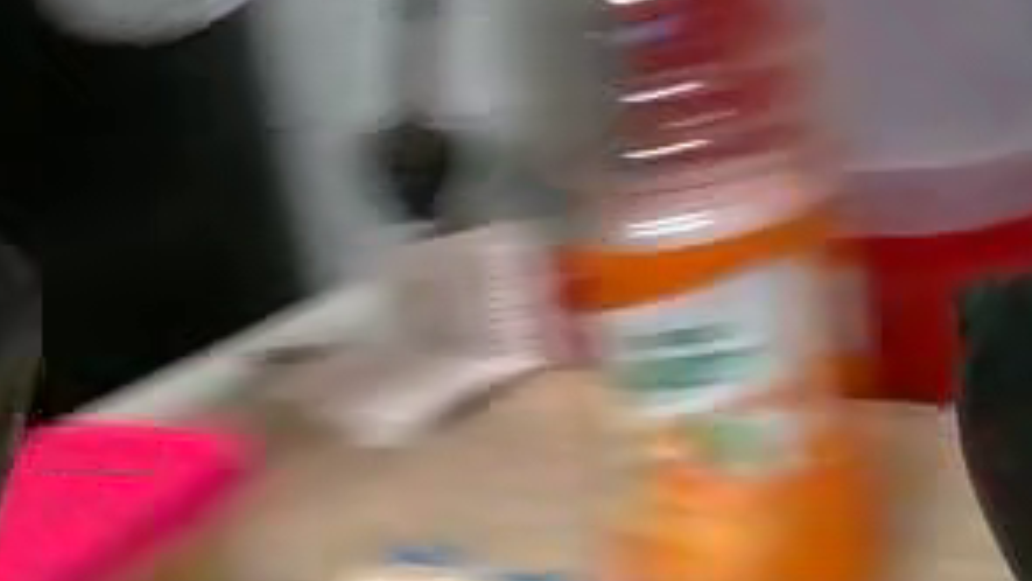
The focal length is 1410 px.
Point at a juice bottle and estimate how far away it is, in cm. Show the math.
Location: (701, 243)
Endpoints: (570, 214), (816, 176)
Size in the image = √((816 − 570)² + (214 − 176)²) = 249 px
Actual size ≈ 4.8 cm
Distance = focal length × actual size / size in the image = 1410 × 4.8 / 249 = 27.2 cm
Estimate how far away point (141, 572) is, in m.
0.256
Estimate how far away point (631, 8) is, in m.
0.265
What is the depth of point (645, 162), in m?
0.265
